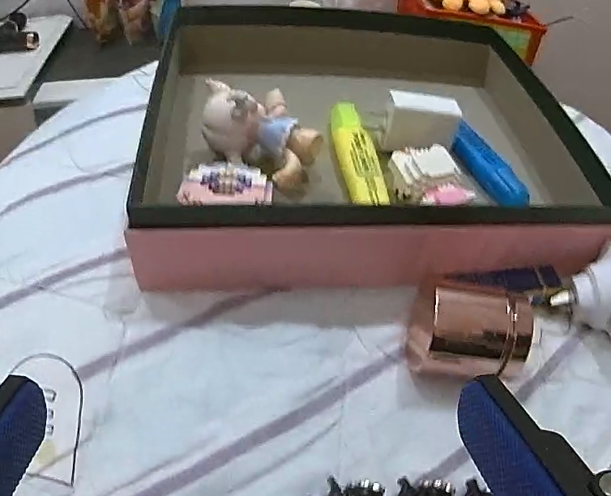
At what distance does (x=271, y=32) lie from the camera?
0.386 m

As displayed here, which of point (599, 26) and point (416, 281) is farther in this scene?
point (599, 26)

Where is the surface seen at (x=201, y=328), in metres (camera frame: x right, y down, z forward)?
(-0.051, 0.040, 0.241)

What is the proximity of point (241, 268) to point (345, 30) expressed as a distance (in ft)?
0.820

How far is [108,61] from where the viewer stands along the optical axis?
99.9 cm

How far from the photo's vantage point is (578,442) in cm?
21.6

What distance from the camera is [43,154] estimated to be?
1.029 ft

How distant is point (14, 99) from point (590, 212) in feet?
3.258

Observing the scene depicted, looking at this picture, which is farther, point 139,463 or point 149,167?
point 149,167

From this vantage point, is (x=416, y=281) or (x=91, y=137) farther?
(x=91, y=137)

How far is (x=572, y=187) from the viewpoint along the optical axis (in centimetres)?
30.9

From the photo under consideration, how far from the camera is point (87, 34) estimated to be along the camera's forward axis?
3.528ft

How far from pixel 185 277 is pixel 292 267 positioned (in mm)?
55

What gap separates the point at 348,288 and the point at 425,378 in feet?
0.211

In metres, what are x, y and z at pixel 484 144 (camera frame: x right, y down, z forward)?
(0.133, -0.074, 0.344)

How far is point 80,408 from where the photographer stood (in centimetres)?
20.2

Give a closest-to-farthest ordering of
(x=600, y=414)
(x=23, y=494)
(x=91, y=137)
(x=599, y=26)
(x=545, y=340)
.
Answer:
(x=23, y=494) < (x=600, y=414) < (x=545, y=340) < (x=91, y=137) < (x=599, y=26)

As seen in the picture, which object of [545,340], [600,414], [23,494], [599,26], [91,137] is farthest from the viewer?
[599,26]

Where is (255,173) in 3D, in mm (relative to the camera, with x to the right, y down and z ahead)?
(-28, -43, 281)

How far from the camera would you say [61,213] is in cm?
27.7

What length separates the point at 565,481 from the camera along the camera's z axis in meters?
0.071

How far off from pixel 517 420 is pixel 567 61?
1602mm

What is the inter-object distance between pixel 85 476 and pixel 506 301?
0.205 metres
